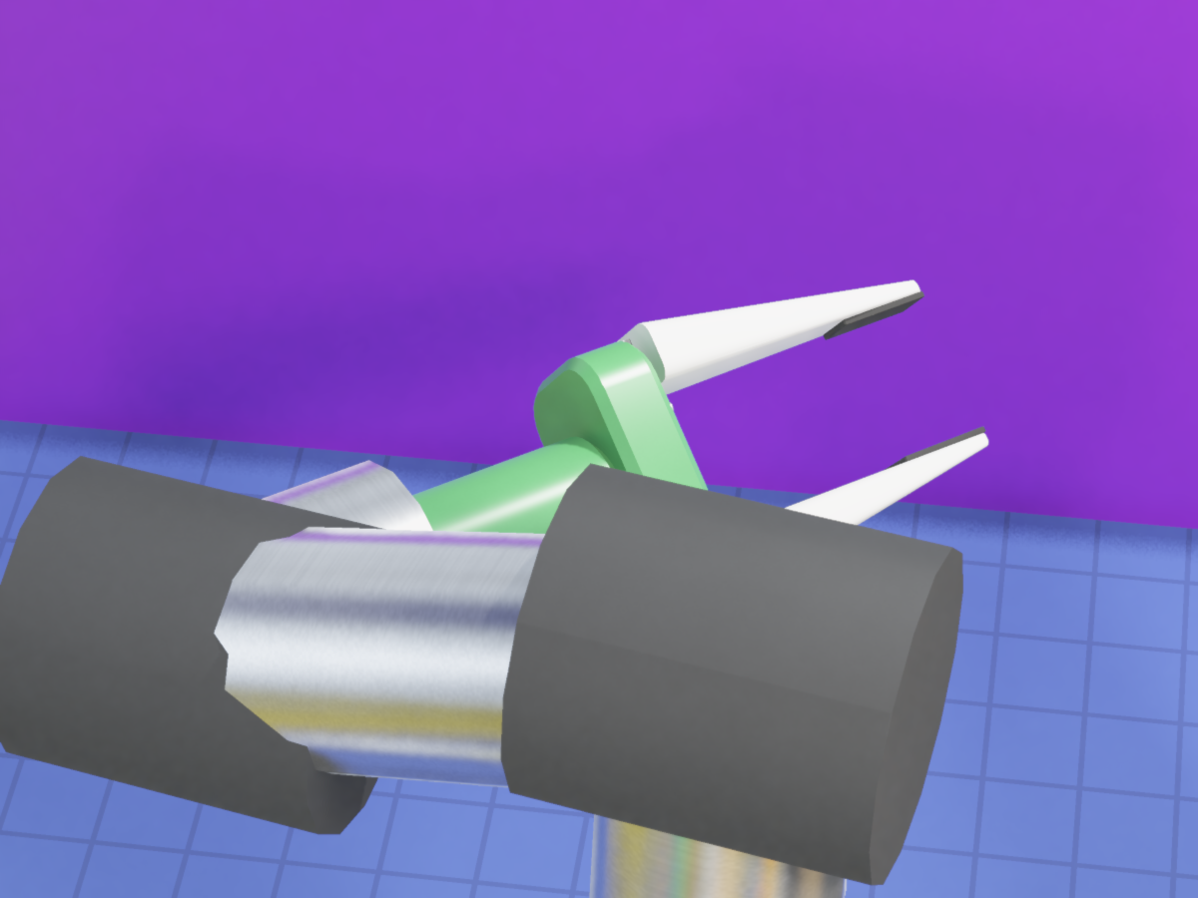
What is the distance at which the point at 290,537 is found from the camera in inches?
43.50

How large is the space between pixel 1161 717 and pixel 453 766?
21.64 inches

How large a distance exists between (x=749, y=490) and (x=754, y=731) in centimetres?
65.4

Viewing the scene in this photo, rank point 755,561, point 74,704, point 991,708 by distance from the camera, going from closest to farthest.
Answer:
point 755,561 < point 74,704 < point 991,708

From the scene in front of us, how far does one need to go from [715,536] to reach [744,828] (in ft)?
0.27

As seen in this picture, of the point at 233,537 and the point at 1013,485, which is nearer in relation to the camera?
the point at 233,537

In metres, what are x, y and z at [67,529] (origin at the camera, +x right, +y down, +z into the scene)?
(-0.163, 0.025, 1.110)

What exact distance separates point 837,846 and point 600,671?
0.08 meters

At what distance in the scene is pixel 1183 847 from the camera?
1481 millimetres

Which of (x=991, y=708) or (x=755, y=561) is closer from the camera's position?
(x=755, y=561)

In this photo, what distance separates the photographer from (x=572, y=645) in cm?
98.7

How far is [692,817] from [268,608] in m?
0.16

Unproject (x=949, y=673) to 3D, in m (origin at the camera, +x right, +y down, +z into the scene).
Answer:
(0.103, 0.066, 1.055)

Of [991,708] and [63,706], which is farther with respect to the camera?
[991,708]

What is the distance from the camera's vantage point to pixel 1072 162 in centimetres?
146.1

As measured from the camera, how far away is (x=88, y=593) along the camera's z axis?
1100 millimetres

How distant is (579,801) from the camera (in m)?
1.01

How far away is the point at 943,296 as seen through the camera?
1.52 meters

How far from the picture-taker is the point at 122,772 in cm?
112.2

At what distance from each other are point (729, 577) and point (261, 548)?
18.0 cm

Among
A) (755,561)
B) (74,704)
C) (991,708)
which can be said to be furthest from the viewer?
(991,708)

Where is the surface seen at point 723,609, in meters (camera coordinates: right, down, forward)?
(0.034, 0.044, 0.981)

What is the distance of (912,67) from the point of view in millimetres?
1438
